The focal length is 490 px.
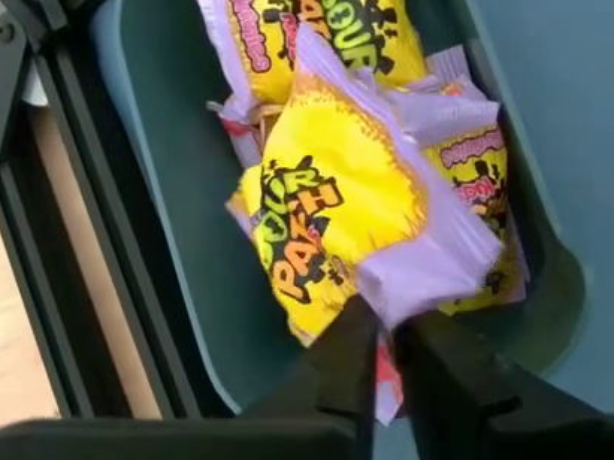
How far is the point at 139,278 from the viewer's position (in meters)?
0.20

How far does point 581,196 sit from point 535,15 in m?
0.06

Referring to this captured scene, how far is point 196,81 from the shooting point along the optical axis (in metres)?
0.17

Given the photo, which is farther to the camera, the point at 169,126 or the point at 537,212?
the point at 169,126

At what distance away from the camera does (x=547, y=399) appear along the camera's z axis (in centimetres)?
5.9

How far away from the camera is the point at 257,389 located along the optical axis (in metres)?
0.14

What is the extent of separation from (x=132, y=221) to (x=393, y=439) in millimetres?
136

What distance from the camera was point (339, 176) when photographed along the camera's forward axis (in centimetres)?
11.4

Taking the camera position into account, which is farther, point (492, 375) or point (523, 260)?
point (523, 260)

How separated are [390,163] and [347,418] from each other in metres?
0.07

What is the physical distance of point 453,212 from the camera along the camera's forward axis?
0.10 metres

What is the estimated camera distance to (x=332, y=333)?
0.08 meters

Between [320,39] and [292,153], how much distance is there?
3.0cm

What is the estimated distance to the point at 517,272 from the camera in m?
0.15

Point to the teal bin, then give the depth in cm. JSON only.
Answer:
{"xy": [175, 248], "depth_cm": 14.3}

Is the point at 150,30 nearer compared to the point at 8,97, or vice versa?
the point at 150,30

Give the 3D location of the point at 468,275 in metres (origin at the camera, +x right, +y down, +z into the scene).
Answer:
(0.033, 0.009, 0.097)

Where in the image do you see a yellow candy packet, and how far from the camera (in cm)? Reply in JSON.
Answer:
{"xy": [339, 211], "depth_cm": 11.1}

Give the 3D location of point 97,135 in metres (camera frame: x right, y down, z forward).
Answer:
(-0.090, -0.041, 0.215)
